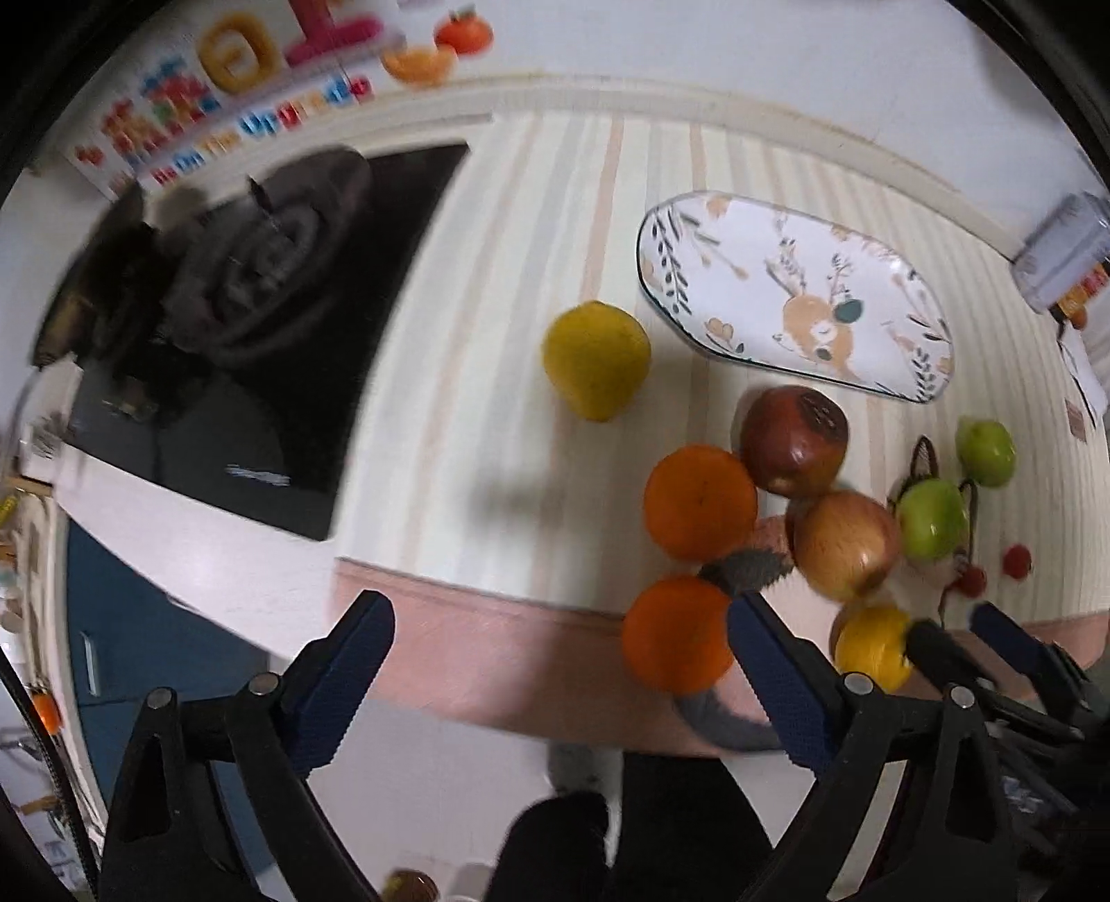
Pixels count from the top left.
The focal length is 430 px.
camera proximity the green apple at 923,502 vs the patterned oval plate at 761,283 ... the green apple
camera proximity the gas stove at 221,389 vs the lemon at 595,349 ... the lemon
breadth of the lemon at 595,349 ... 2.3 in
